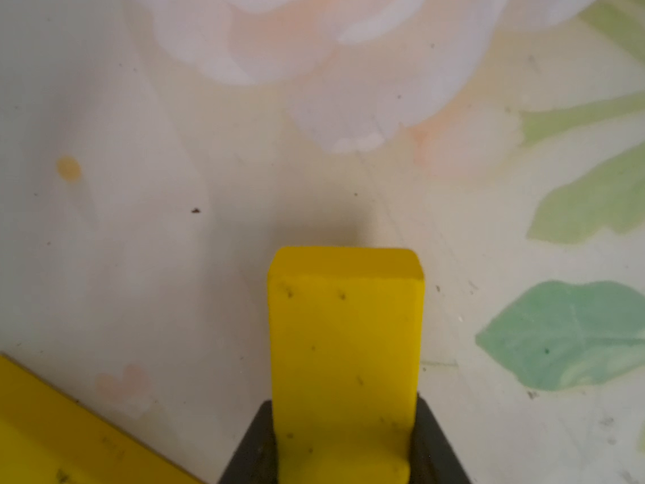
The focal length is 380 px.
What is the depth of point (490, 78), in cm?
9.0
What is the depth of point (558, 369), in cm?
10.5
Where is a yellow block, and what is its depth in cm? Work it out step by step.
Location: (345, 296)
Endpoints: (273, 402), (415, 402)
Apparent size = 415 − 273 = 142 px
Physical size ≈ 2.9 cm
Distance = focal length × physical size ÷ apparent size = 380 × 2.9 ÷ 142 = 7.8 cm
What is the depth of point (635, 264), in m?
0.098
